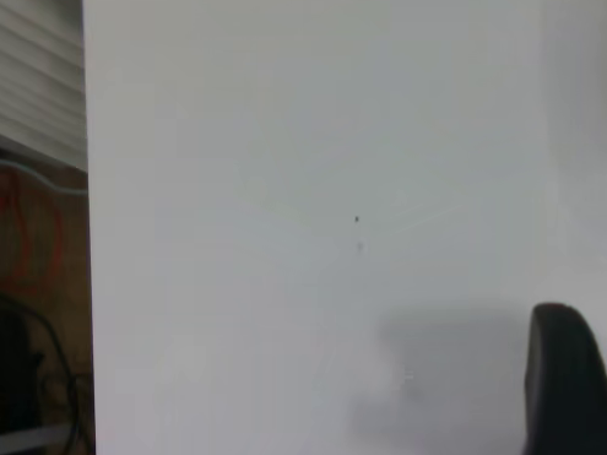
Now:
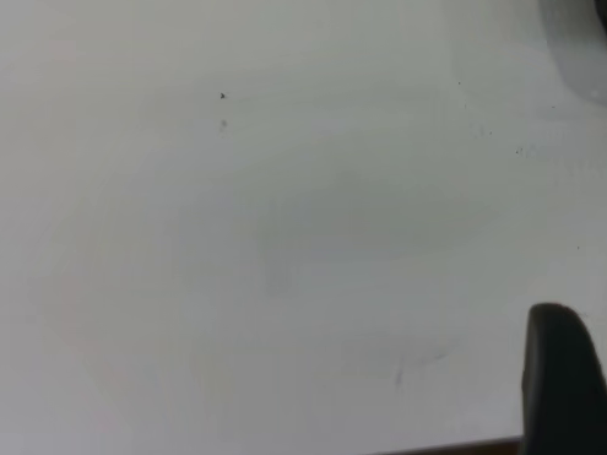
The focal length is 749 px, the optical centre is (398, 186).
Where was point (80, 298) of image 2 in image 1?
[260, 399]
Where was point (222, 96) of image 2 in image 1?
[356, 215]
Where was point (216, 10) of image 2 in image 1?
[345, 129]
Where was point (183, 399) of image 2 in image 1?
out of view
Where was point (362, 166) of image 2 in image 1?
[478, 284]
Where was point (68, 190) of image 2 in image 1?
[241, 305]
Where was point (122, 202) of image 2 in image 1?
[283, 317]
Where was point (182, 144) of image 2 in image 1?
[326, 262]
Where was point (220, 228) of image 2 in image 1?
[362, 341]
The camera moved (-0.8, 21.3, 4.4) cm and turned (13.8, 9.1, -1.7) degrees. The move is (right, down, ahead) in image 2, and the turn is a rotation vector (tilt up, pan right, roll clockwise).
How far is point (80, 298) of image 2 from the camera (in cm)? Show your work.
Same point in image 1: (260, 399)
Lens distortion: small
Without the rotation = (260, 399) rotated by (-13.8, -9.1, 1.7) degrees = (98, 622)
Disparity in y = 622 - 298 = 324 px
Pixels from centre = 622 - 186 = 436 px
Depth = (focal length * move down - pixels from centre * move ahead) / disparity = (749 * 21.3 - 436 * 4.4) / 324 = (15953.7 - 1918.4) / 324 = 14035.3 / 324 = 43.3 cm
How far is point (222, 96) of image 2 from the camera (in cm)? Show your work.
Same point in image 1: (356, 215)
Lens distortion: small
Without the rotation = (356, 215) rotated by (-13.8, -9.1, 1.7) degrees = (226, 401)
Disparity in y = 401 - 96 = 305 px
Pixels from centre = 401 - 186 = 215 px
Depth = (focal length * move down - pixels from centre * move ahead) / disparity = (749 * 21.3 - 215 * 4.4) / 305 = (15953.7 - 946) / 305 = 15007.7 / 305 = 49.2 cm
